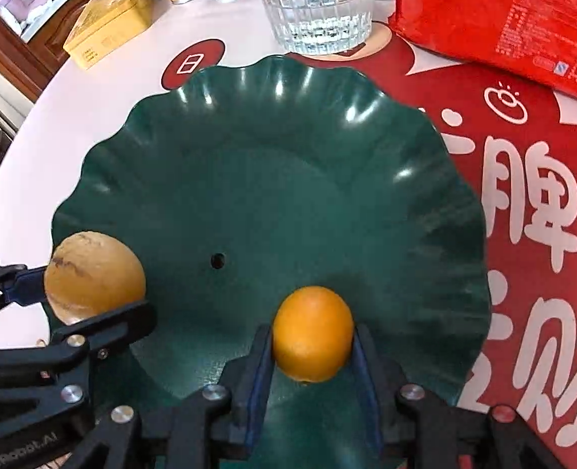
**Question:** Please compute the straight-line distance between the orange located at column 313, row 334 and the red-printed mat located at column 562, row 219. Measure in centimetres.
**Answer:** It comes to 15.2 centimetres.

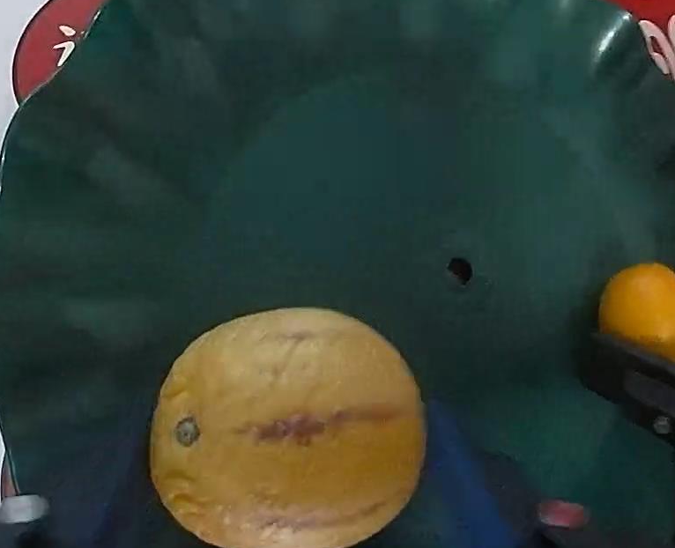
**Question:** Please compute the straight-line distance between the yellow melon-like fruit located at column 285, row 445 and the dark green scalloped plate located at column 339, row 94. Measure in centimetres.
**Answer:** It comes to 10.5 centimetres.

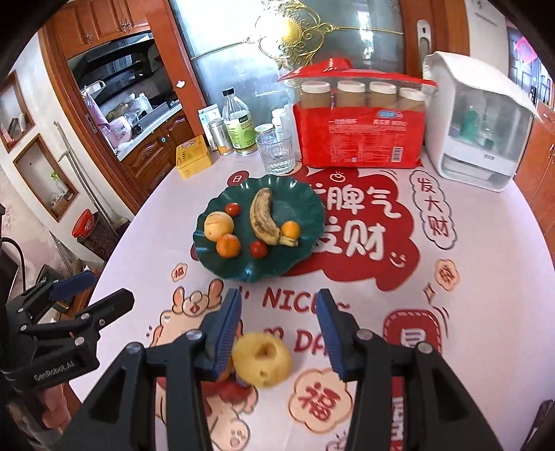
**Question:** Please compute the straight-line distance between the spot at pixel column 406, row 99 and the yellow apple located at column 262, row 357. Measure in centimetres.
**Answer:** It comes to 48.7 centimetres.

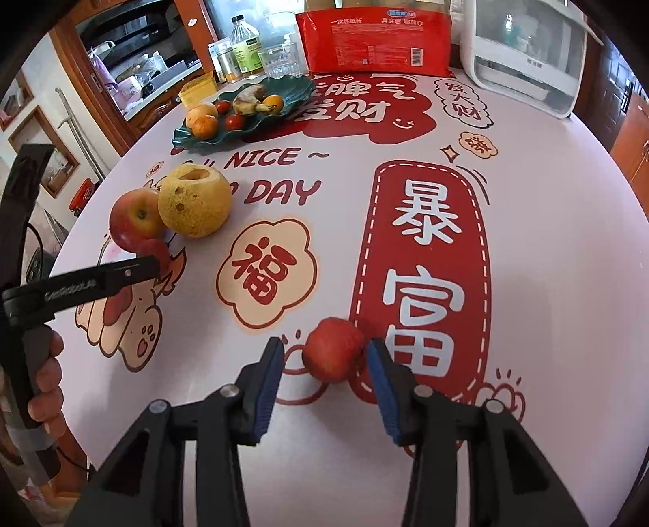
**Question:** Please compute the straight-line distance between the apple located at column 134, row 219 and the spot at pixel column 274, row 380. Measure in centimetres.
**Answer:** It comes to 19.4 centimetres.

